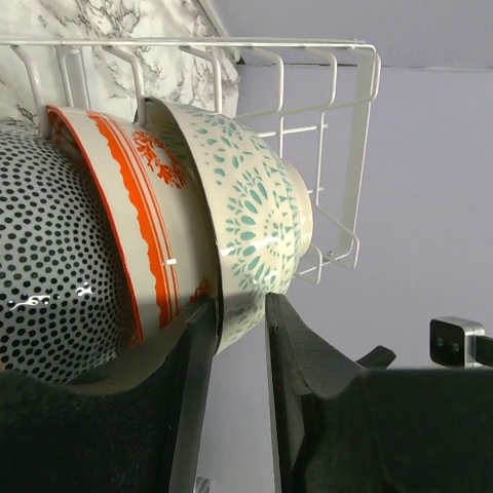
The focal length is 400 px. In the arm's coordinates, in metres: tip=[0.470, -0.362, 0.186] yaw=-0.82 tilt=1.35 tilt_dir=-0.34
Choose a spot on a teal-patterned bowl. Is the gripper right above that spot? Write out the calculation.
Teal-patterned bowl: at (256, 194)
Going straight down, the gripper lands at: (239, 301)
Offset right in the image ≈ 0.011 m
Offset up in the image ≈ 0.038 m
Image right, in the arm's axes = (cos(yaw), sin(yaw)) = (cos(-0.82), sin(-0.82)) = (0.682, -0.731)
Image up, in the arm's axes = (-sin(yaw), cos(yaw)) = (0.731, 0.682)
Move = offset right · image right + offset up · image up = 0.011 · (0.682, -0.731) + 0.038 · (0.731, 0.682) = (0.035, 0.018) m
Target = tip + move = (0.470, -0.362) + (0.035, 0.018) = (0.505, -0.344) m
Distance to move = √(0.035² + 0.018²) = 0.039 m
Lined up (within 0.02 m)? 0.039 ≥ 0.02, so no
